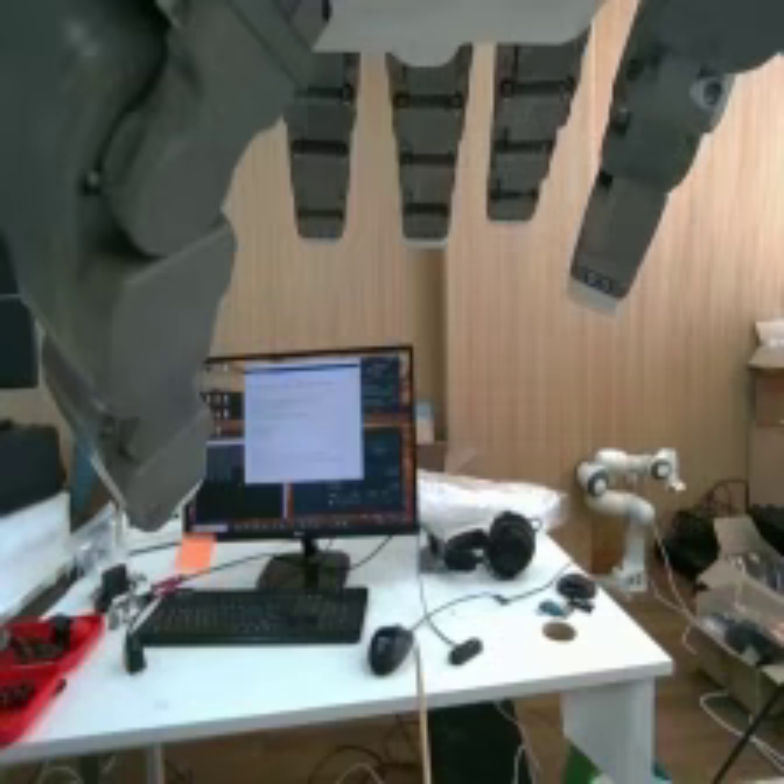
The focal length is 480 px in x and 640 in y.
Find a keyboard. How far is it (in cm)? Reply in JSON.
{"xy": [253, 614], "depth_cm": 95.4}
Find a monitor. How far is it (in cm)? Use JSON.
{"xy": [302, 442], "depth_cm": 110.5}
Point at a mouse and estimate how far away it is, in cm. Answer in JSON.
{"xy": [390, 649], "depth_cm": 80.5}
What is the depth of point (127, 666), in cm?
82.5
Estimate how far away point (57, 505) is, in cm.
125.1
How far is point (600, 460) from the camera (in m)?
2.60
